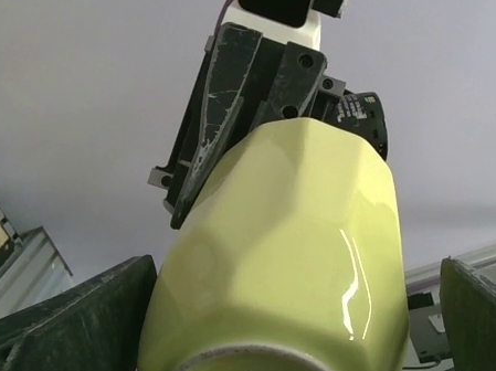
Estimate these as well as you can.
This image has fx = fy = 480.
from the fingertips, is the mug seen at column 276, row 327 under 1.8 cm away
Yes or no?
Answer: No.
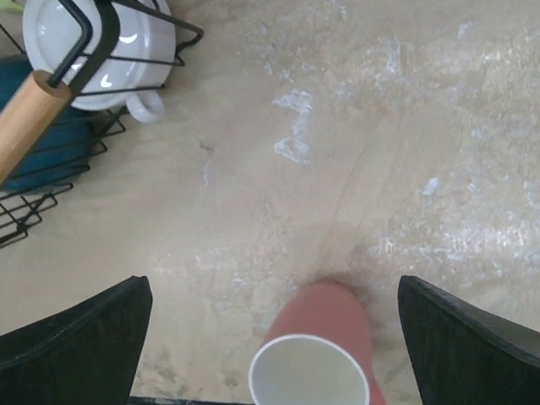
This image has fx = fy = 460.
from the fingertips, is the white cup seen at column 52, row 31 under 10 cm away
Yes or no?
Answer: No.
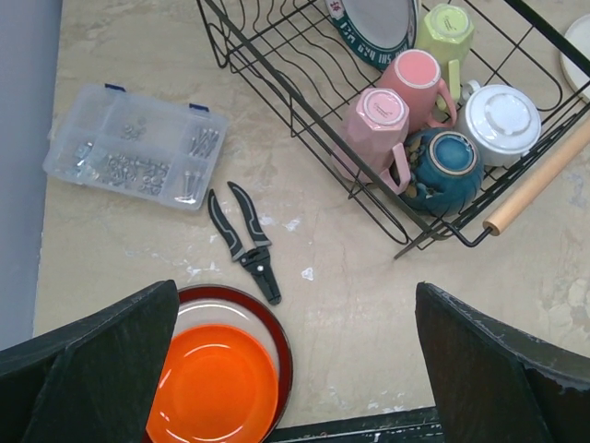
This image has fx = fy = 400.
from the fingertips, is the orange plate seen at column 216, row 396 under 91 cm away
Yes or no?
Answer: Yes.
